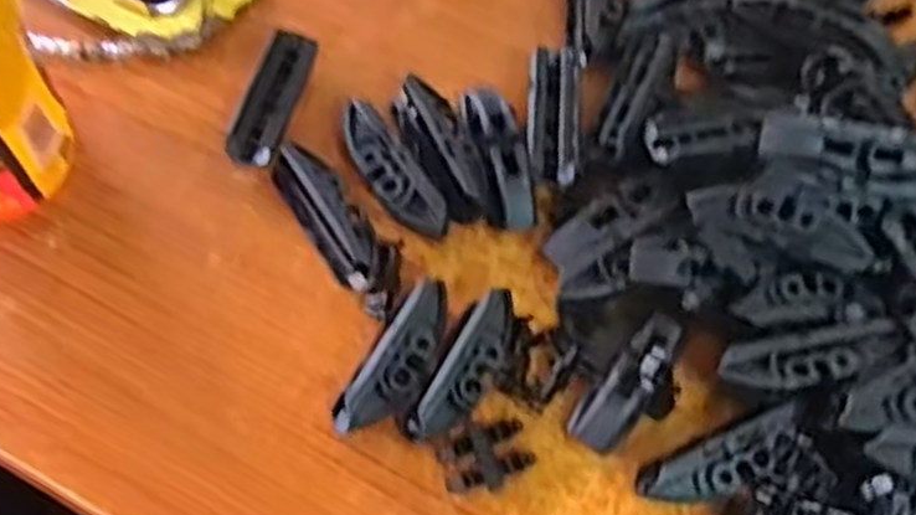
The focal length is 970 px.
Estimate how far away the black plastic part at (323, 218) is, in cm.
40.2
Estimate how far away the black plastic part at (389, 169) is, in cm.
41.1
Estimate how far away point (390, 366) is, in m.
0.366
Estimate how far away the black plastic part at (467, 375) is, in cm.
37.7
